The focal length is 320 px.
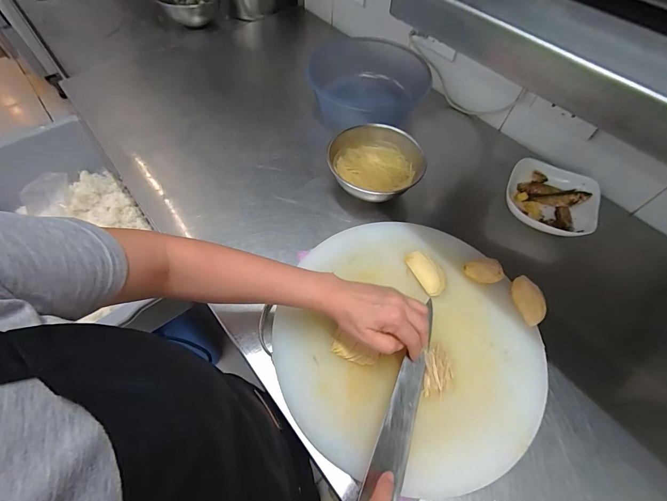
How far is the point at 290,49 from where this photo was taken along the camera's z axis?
3.144 ft

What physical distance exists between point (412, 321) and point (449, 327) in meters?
0.118

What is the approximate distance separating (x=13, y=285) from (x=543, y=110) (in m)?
0.792

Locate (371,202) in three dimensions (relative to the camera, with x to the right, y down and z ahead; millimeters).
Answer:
(69, -87, 589)

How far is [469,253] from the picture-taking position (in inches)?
20.28

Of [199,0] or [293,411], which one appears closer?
[293,411]

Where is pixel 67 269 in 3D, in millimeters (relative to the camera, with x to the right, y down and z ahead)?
(-186, 13, 225)

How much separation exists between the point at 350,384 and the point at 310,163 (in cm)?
42.0

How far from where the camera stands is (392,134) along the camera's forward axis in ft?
1.981

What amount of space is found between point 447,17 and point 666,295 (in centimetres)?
67.1

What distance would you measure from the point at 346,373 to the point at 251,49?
966 millimetres

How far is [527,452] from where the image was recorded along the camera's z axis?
39.0 cm

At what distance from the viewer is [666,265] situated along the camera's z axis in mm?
595

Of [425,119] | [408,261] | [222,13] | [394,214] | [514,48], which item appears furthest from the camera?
[222,13]

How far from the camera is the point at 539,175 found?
610mm

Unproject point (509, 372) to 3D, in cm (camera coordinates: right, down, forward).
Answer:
(23.3, 16.1, 42.6)

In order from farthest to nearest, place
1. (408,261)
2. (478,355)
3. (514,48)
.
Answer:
(408,261) > (478,355) > (514,48)

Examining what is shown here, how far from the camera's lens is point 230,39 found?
0.930 m

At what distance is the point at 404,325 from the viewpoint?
14.32 inches

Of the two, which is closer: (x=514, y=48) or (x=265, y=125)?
(x=514, y=48)

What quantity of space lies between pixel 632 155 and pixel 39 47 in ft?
7.347

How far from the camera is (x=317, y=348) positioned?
1.406 feet

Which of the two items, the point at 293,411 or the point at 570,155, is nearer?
the point at 293,411
